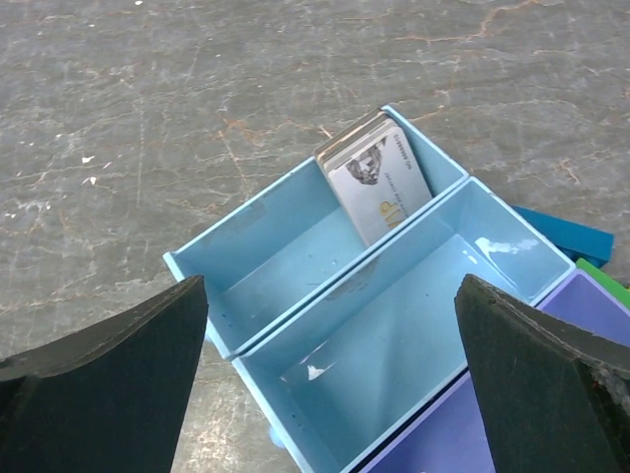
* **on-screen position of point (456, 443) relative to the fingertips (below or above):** Below.
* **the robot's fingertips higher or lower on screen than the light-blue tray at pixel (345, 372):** Higher.
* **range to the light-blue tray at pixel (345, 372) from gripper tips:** 5.8 in.
